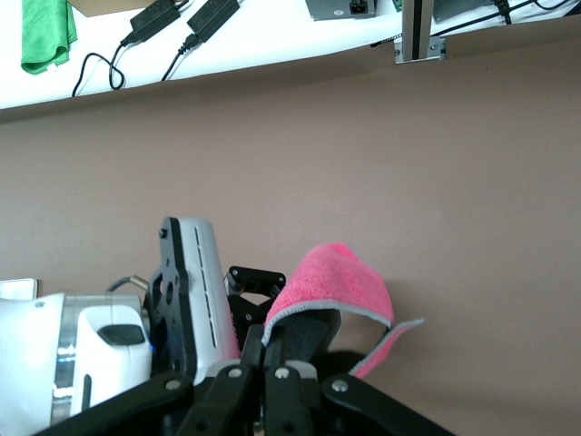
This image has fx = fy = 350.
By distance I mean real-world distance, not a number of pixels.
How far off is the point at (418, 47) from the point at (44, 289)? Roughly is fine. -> About 87 centimetres
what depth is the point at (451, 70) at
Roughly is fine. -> About 57 centimetres
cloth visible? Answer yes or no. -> Yes
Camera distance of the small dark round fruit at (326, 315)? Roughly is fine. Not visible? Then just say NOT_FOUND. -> NOT_FOUND
